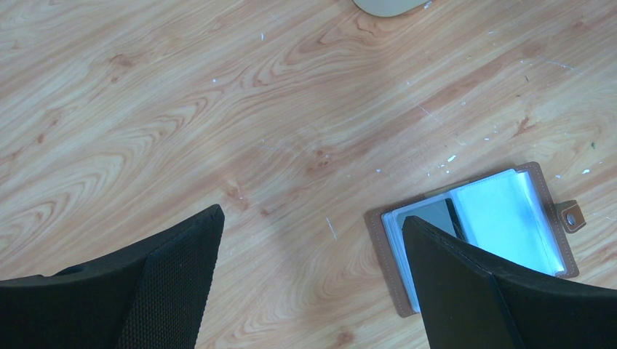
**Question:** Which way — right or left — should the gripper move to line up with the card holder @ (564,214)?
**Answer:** Right.

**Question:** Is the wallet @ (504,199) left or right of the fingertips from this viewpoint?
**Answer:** Right.

